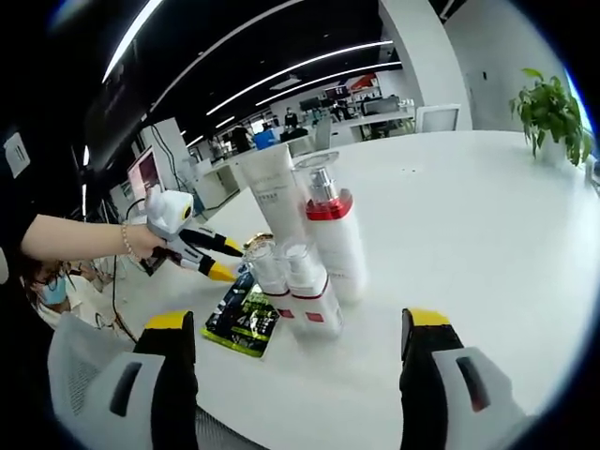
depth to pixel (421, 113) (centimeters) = 80.5
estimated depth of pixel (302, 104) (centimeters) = 485.0
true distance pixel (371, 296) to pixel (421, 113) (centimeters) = 109.4
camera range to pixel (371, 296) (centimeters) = 21.5
